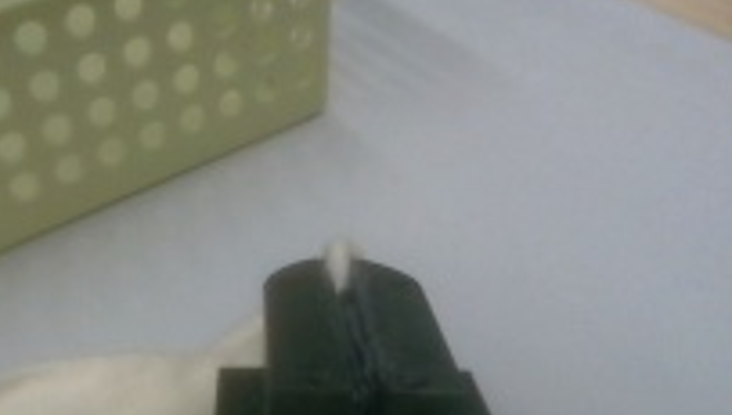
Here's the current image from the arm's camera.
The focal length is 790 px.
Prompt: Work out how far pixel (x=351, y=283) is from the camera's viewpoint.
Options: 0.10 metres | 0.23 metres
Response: 0.10 metres

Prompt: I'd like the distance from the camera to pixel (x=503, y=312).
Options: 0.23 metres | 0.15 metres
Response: 0.23 metres

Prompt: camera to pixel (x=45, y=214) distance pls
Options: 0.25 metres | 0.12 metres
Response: 0.25 metres

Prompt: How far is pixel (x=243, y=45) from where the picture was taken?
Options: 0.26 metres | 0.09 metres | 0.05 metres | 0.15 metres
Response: 0.26 metres

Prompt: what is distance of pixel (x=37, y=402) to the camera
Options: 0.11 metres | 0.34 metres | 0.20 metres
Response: 0.20 metres

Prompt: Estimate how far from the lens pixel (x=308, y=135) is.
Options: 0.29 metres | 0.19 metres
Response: 0.29 metres

